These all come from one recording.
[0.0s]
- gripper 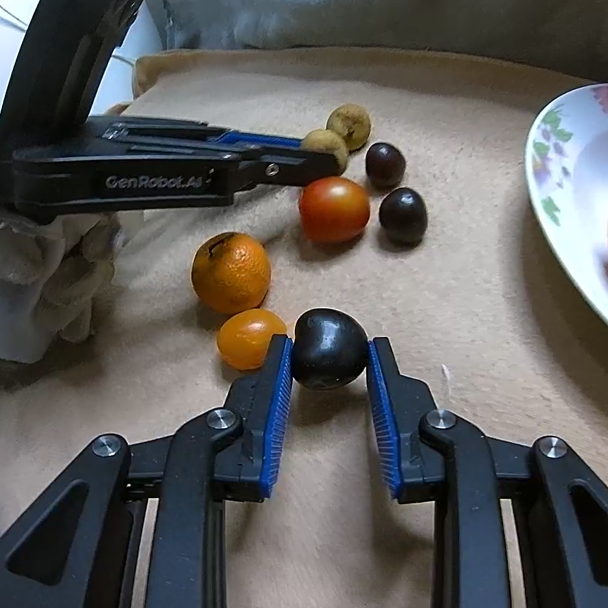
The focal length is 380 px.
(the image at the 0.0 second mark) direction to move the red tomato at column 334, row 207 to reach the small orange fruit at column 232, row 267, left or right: left
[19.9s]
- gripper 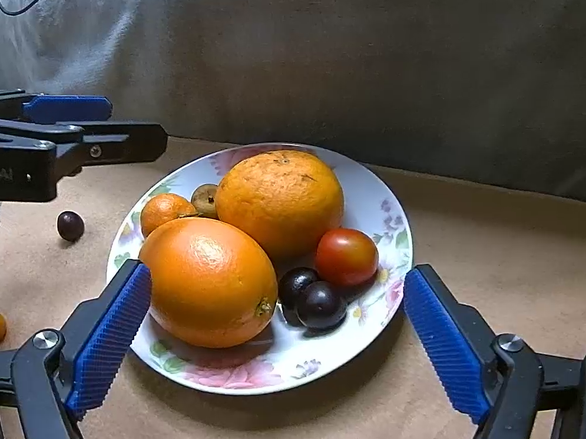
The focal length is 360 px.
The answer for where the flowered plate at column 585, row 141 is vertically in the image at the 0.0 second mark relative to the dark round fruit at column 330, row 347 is up.
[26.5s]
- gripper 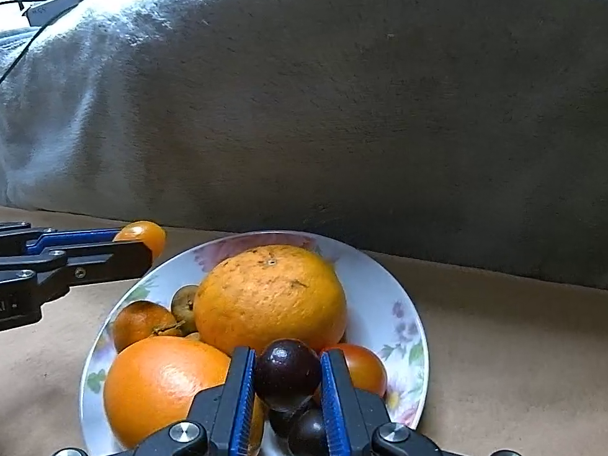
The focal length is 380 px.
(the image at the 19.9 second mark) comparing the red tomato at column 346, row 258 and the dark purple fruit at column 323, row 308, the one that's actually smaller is the dark purple fruit.
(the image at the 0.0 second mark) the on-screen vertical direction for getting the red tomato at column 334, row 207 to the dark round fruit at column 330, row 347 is down
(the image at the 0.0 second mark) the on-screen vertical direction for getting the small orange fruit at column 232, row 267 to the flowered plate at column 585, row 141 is up
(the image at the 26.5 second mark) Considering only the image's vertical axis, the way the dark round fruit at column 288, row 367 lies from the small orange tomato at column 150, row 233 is down.
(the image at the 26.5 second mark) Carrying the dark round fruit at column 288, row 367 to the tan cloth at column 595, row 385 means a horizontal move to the right in the frame.
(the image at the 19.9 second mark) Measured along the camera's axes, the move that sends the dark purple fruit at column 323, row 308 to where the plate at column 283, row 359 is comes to 1.9 cm to the left, 2.3 cm down and 0.8 cm back.
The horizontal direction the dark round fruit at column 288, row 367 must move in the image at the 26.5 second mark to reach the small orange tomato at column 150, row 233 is left.
